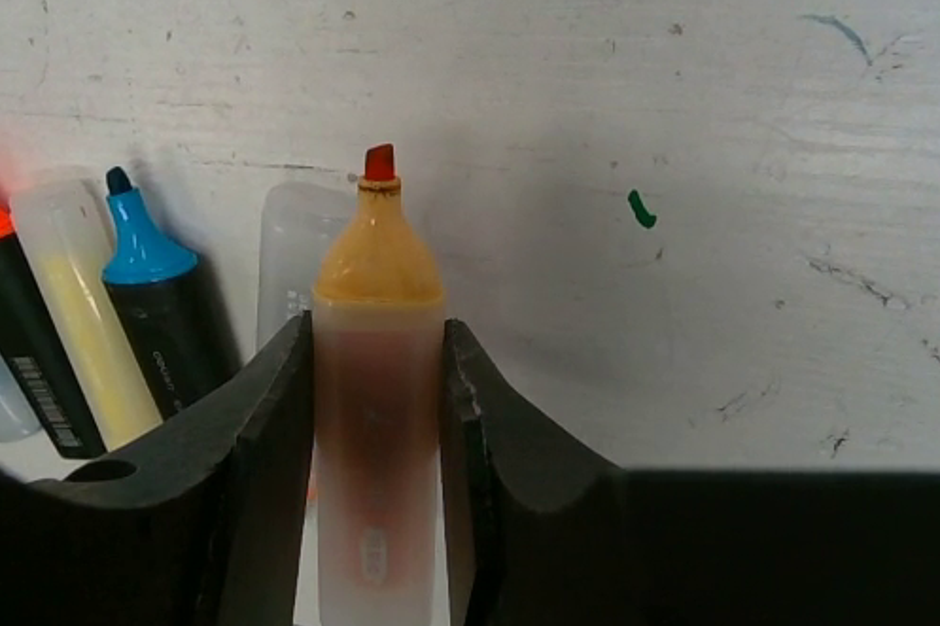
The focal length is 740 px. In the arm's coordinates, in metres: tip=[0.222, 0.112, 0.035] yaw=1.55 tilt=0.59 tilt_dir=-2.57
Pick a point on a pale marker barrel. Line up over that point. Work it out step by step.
Pale marker barrel: pixel (375, 277)
Where the gripper would land: (381, 335)
Error right in the image ≈ 0.005 m
Error up in the image ≈ 0.019 m
Image right, in the arm's axes = (cos(yaw), sin(yaw)) = (cos(1.55), sin(1.55)) = (0.021, 1.000)
Image up, in the arm's axes = (-sin(yaw), cos(yaw)) = (-1.000, 0.021)
Move = error right × image right + error up × image up = 0.005 × (0.021, 1.000) + 0.019 × (-1.000, 0.021) = (-0.019, 0.005) m
New position = tip + move = (0.222, 0.112) + (-0.019, 0.005) = (0.203, 0.117) m
Distance to move = √((-0.019)² + 0.005²) = 0.01965 m
Lined up before the move (within 0.02 m)? 0.01965 < 0.02, so yes
